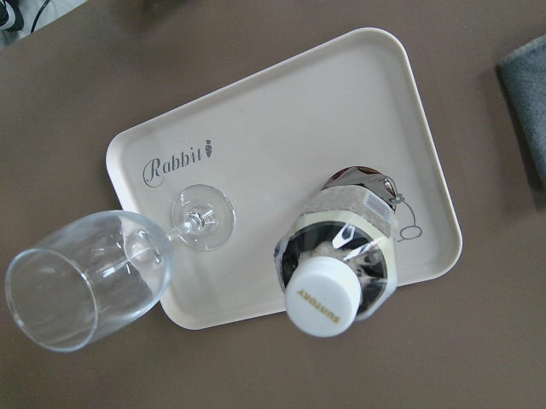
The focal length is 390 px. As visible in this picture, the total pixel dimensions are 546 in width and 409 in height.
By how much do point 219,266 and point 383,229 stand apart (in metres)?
0.241

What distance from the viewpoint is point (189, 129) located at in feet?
1.269

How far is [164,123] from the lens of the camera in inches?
15.41

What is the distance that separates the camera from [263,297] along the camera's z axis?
0.403 m

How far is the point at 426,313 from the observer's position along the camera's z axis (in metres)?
0.363

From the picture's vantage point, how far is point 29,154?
0.448m

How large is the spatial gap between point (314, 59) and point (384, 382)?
313mm

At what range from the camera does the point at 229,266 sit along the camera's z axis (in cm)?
40.7

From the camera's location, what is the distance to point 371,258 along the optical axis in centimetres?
18.8

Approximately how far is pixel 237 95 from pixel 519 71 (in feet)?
0.751

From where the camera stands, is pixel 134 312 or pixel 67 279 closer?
pixel 67 279

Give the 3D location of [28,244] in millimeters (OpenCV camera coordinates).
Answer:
(-297, 50, 477)

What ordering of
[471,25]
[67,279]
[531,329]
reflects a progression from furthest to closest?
[531,329], [471,25], [67,279]

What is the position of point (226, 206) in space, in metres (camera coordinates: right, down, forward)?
(-0.047, 0.003, 0.393)

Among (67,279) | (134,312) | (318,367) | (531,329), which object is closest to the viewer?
(67,279)

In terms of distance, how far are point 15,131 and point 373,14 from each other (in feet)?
1.315

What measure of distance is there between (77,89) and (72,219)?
0.146 m

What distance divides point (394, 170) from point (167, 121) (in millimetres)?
221

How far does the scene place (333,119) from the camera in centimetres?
34.8

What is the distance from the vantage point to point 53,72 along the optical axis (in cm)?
41.6

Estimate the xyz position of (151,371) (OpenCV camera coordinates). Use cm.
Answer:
(-14.5, 19.9, 46.6)

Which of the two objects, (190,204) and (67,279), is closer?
(67,279)

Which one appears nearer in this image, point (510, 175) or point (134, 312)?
point (134, 312)
